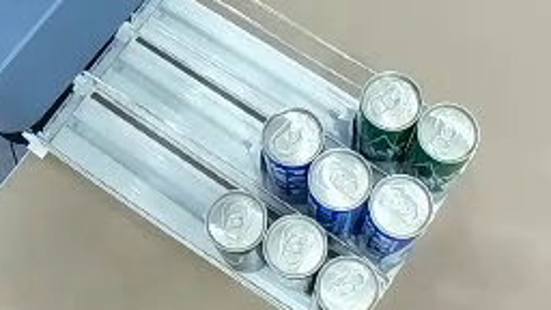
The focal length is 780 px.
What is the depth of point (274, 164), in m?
0.631
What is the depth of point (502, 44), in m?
0.783
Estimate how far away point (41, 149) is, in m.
0.779
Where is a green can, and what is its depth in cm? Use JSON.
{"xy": [446, 130], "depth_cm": 61.5}
